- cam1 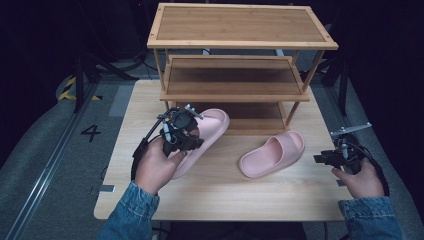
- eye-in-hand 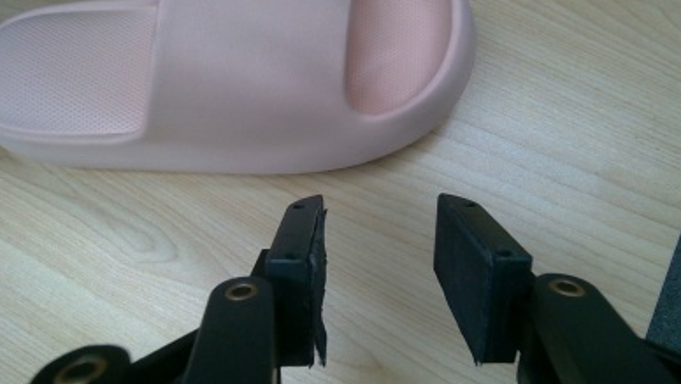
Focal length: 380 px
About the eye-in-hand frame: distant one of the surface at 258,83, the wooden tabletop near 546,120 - The wooden tabletop near 546,120
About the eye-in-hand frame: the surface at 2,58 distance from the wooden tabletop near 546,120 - 28.1 cm
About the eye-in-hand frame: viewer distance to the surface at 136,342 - 18.9 cm
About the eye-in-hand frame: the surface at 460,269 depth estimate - 8.9 cm
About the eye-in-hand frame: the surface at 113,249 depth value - 20.1 cm
